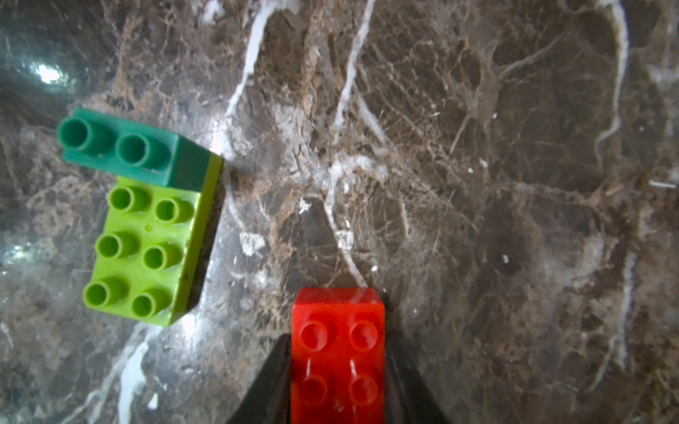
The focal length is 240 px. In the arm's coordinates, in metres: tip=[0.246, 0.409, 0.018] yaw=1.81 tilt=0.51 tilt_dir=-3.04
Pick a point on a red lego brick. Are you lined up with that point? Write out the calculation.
Red lego brick: pixel (337, 353)
Spot straight below the gripper: (340, 346)
Offset right in the picture ≈ -0.002 m
Offset up in the picture ≈ 0.006 m, after correcting for the viewing angle (in raw pixels, the point is below the landing spot)
Picture right, in the arm's axes = (cos(yaw), sin(yaw)) = (cos(1.81), sin(1.81)) = (-0.237, 0.972)
Picture up, in the arm's axes = (-sin(yaw), cos(yaw)) = (-0.972, -0.237)
Move = offset right · picture right + offset up · picture up = -0.002 · (-0.237, 0.972) + 0.006 · (-0.972, -0.237) = (-0.005, -0.003) m
Target = tip + move = (0.246, 0.409) + (-0.005, -0.003) = (0.241, 0.406) m
Length of the move = √((-0.005)² + (-0.003)²) = 0.006 m
Lined up (within 0.02 m)? 0.006 < 0.02, so yes
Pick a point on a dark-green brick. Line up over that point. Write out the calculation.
Dark-green brick: pixel (121, 151)
Spot straight below the gripper: (340, 346)
Offset right in the picture ≈ -0.064 m
Offset up in the picture ≈ 0.064 m
Picture right, in the arm's axes = (cos(yaw), sin(yaw)) = (cos(1.81), sin(1.81)) = (-0.237, 0.972)
Picture up, in the arm's axes = (-sin(yaw), cos(yaw)) = (-0.972, -0.237)
Move = offset right · picture right + offset up · picture up = -0.064 · (-0.237, 0.972) + 0.064 · (-0.972, -0.237) = (-0.047, -0.077) m
Target = tip + move = (0.246, 0.409) + (-0.047, -0.077) = (0.199, 0.332) m
Length of the move = √((-0.047)² + (-0.077)²) = 0.090 m
Already lined up (within 0.02 m)? 0.090 ≥ 0.02, so no
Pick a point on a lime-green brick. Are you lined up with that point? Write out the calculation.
Lime-green brick: pixel (146, 249)
Spot straight below the gripper: (340, 346)
Offset right in the picture ≈ -0.069 m
Offset up in the picture ≈ 0.036 m
Picture right, in the arm's axes = (cos(yaw), sin(yaw)) = (cos(1.81), sin(1.81)) = (-0.237, 0.972)
Picture up, in the arm's axes = (-sin(yaw), cos(yaw)) = (-0.972, -0.237)
Move = offset right · picture right + offset up · picture up = -0.069 · (-0.237, 0.972) + 0.036 · (-0.972, -0.237) = (-0.019, -0.076) m
Target = tip + move = (0.246, 0.409) + (-0.019, -0.076) = (0.227, 0.333) m
Length of the move = √((-0.019)² + (-0.076)²) = 0.078 m
Lined up (within 0.02 m)? 0.078 ≥ 0.02, so no
